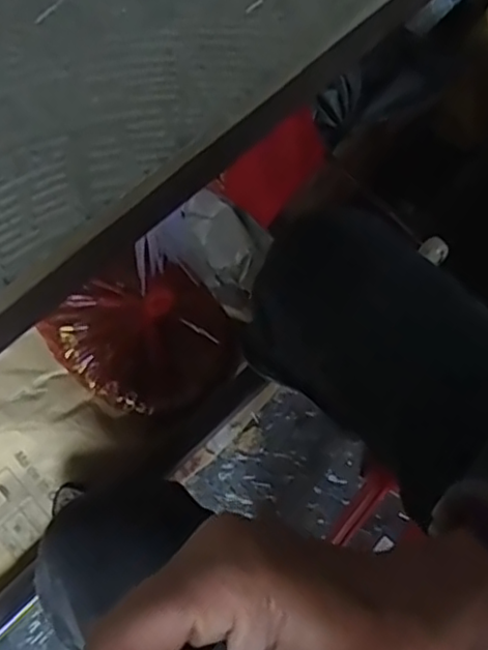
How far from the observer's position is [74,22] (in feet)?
1.155

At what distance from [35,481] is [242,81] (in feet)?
2.491

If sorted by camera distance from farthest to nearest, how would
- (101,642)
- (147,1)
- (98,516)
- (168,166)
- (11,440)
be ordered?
1. (11,440)
2. (98,516)
3. (147,1)
4. (168,166)
5. (101,642)

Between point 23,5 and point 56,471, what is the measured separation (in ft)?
2.339

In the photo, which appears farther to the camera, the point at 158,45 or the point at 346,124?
the point at 346,124

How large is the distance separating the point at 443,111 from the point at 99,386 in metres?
0.680

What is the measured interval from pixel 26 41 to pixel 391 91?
76.6cm

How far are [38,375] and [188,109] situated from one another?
2.419ft

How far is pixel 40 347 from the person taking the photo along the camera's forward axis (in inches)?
39.04

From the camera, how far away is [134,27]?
34.9 cm

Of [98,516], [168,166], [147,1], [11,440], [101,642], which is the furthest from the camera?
[11,440]

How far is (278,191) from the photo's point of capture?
2.748 feet

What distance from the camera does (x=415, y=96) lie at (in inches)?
39.98

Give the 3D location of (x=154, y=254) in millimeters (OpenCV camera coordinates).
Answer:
(-130, -104, 979)

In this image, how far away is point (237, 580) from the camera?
18.6 cm

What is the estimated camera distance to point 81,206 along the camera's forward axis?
31.0cm

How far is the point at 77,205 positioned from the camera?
310 millimetres

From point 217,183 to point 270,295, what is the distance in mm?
361

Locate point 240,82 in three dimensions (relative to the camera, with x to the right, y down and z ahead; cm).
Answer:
(-0.2, -12.3, 33.3)

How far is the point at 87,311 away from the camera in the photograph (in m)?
0.982

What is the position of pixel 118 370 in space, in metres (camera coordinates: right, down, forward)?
(-0.182, 0.065, 0.982)

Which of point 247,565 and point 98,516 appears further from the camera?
point 98,516

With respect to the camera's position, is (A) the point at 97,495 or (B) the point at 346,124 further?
(B) the point at 346,124
